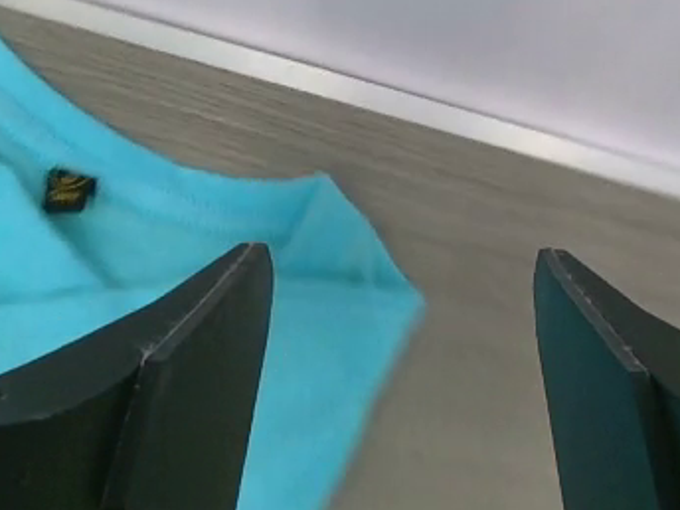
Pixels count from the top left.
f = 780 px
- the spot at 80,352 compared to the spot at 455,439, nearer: the spot at 80,352
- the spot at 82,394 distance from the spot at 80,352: 1.7 cm
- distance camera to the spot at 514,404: 27.0 cm
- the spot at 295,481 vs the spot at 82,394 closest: the spot at 82,394
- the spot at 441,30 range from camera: 26.1 cm
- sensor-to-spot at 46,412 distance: 7.4 cm
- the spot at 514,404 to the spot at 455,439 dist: 2.4 cm
